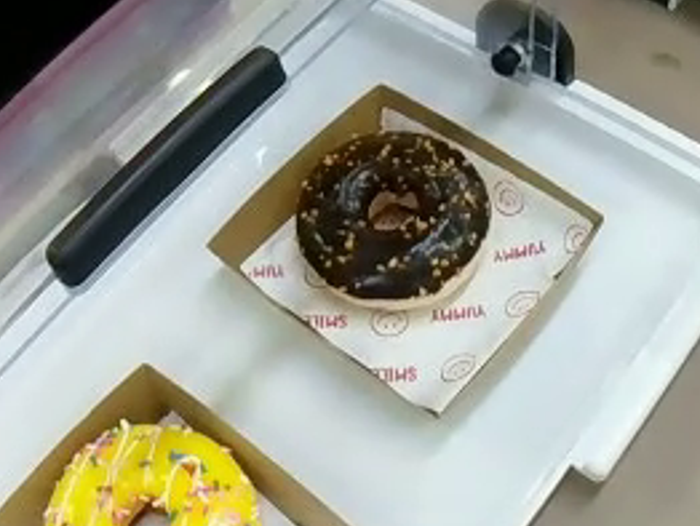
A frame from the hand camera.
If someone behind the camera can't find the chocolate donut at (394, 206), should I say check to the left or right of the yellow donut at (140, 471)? right
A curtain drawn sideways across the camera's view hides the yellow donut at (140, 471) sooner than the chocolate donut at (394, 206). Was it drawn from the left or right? left
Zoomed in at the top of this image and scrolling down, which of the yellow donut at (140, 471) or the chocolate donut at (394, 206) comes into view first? the chocolate donut
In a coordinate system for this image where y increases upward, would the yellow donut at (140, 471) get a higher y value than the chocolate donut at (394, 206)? no
